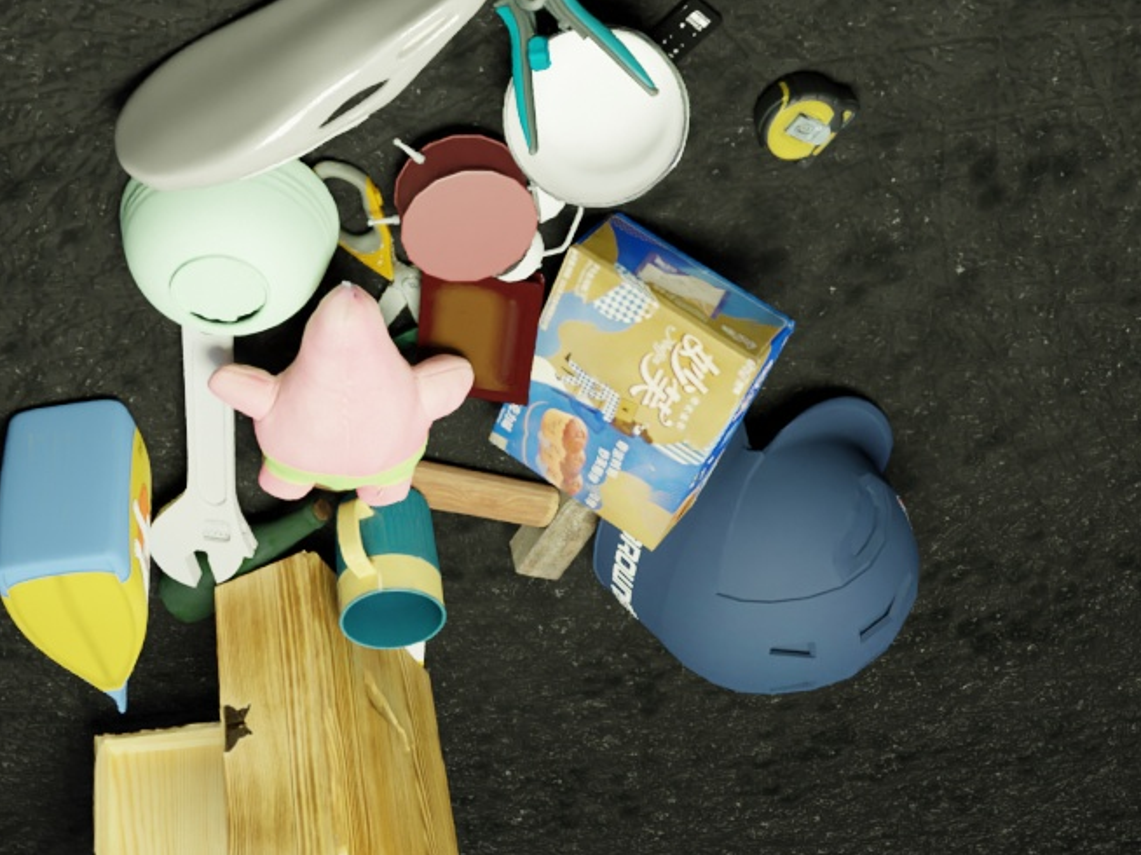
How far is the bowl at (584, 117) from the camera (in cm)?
102.3
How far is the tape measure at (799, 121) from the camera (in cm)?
108.8
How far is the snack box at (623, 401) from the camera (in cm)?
117.3
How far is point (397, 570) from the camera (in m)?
1.216
